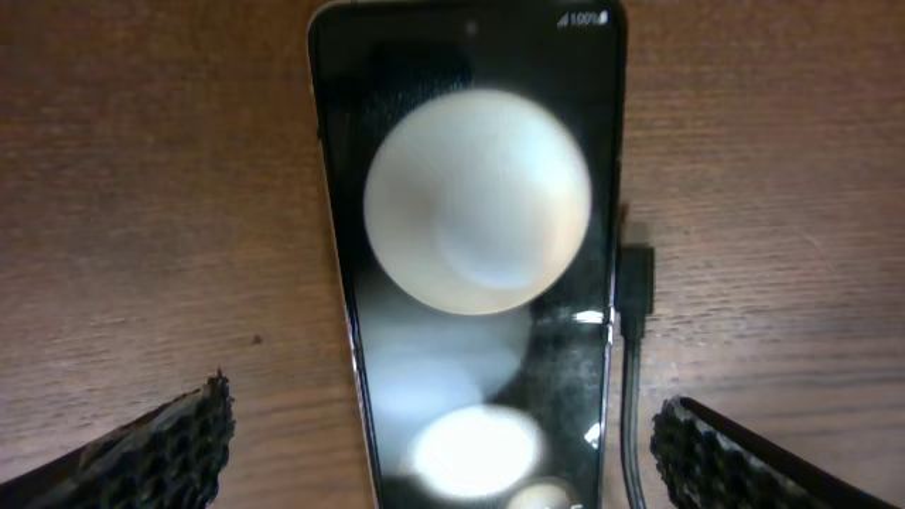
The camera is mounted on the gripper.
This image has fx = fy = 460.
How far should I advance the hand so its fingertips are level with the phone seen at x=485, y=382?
Roughly 3.2 centimetres.

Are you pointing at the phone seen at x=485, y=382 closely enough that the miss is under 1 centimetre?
nope

